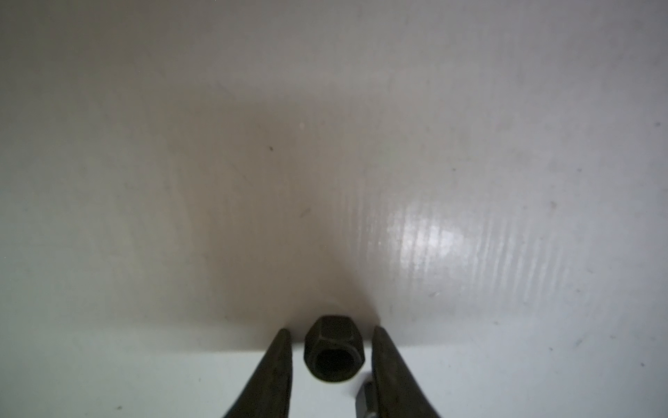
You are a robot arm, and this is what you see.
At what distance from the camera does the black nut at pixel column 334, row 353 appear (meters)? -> Approximately 0.089 m
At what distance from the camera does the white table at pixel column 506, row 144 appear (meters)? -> Approximately 0.069 m
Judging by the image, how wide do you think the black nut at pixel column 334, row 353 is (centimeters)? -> Approximately 2.2 cm
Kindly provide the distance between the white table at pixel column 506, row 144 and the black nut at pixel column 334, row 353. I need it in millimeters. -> Approximately 88 mm
